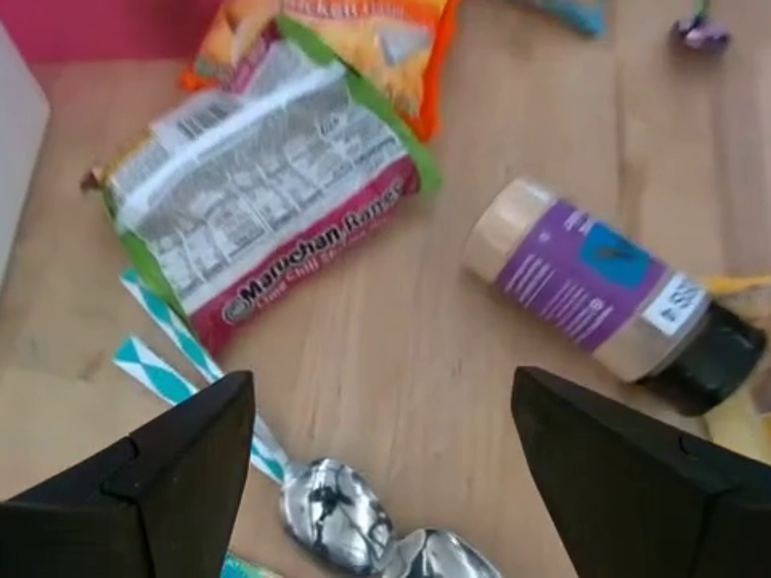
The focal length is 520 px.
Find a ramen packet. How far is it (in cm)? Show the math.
Location: (272, 191)
Edges: (142, 272), (359, 103)
Apparent size = √((359 − 142)² + (272 − 103)²) = 275 px
Actual size ≈ 12.9 cm
Depth = focal length × actual size / apparent size = 520 × 12.9 / 275 = 24.4 cm
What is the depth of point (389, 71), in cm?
25.9
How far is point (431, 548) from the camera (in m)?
0.189
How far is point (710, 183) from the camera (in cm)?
25.9
